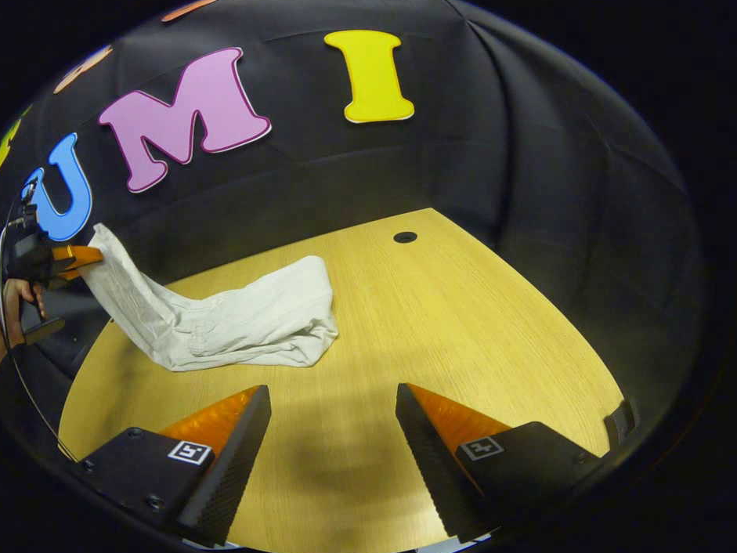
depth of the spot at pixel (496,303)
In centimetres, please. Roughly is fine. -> 37 centimetres
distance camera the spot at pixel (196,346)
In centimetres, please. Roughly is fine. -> 36 centimetres
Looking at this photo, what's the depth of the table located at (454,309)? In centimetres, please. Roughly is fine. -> 38 centimetres
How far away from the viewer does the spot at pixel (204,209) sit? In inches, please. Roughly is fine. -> 19 inches
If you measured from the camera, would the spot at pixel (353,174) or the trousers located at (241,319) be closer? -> the trousers located at (241,319)
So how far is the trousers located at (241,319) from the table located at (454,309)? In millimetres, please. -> 357 millimetres
